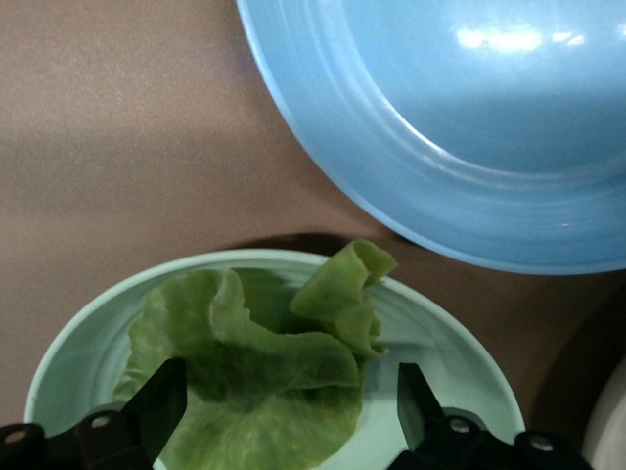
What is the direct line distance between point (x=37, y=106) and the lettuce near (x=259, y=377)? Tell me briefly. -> A straight line from point (x=37, y=106) to the lettuce near (x=259, y=377) would be 12.9 cm long.
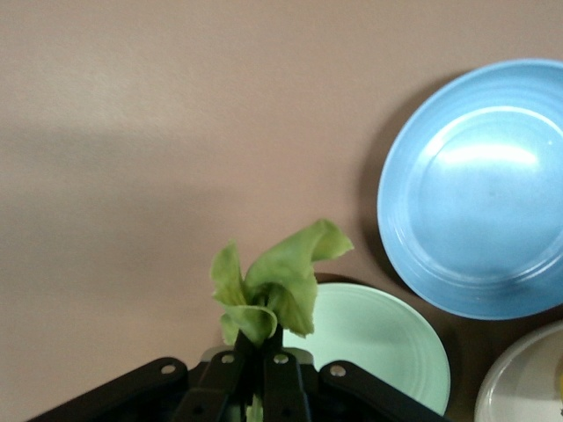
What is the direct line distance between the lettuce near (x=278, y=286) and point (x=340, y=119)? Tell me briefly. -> A straight line from the lettuce near (x=278, y=286) to point (x=340, y=119) would be 17.7 cm long.
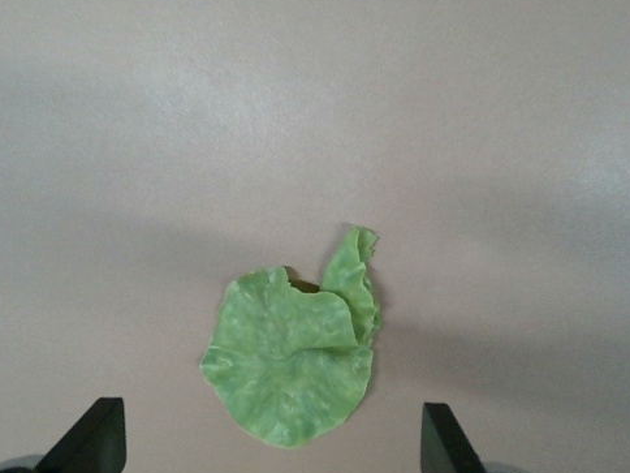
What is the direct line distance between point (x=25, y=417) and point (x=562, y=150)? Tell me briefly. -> A straight line from point (x=25, y=417) to point (x=562, y=150) would be 39.6 cm long.
